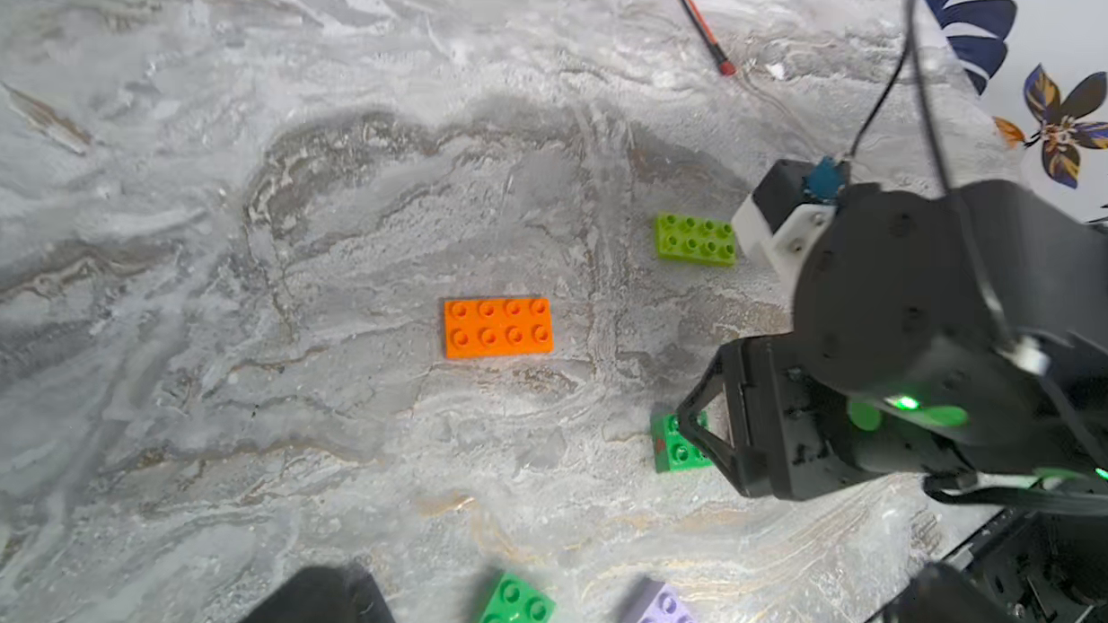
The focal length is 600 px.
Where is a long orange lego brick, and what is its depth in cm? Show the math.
Position in the image: (491, 327)
Edges: (445, 329), (551, 324)
Size in pixels = sqrt((551 - 445)^2 + (329 - 324)^2) = 106 px
Actual size: about 6.3 cm
Depth = focal length * actual size / size in pixels = 600 * 6.3 / 106 = 35.7 cm
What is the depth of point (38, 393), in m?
0.273
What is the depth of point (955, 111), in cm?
66.6
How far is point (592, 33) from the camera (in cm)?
48.9
